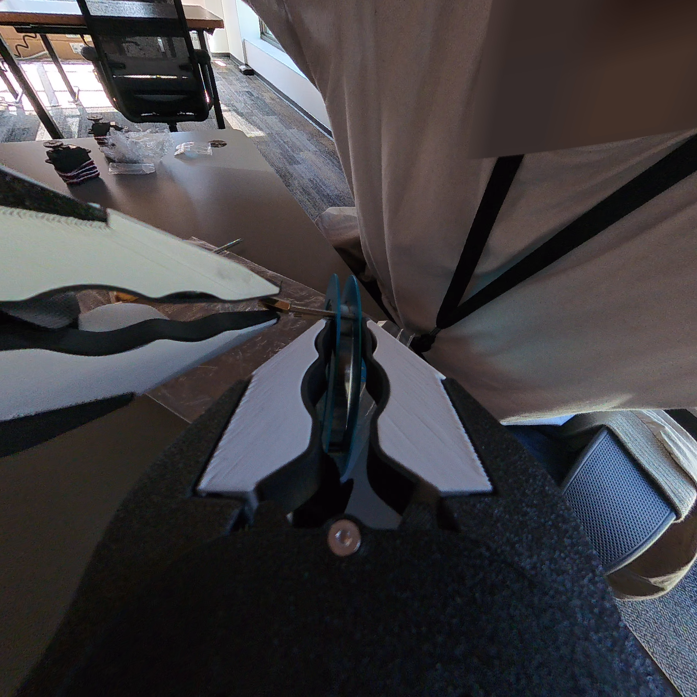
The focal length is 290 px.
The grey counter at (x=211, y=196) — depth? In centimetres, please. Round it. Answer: The grey counter at (x=211, y=196) sits about 43 cm away.
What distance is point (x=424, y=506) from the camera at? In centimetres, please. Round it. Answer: It's 6 cm away.
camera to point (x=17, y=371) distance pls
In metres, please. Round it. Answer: That's 0.09 m.
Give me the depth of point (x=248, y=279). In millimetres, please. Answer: Approximately 123 mm.
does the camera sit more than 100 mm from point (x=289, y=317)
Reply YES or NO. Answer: YES.
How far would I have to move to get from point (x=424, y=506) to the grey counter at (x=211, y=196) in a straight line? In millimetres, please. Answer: Close to 497 mm.
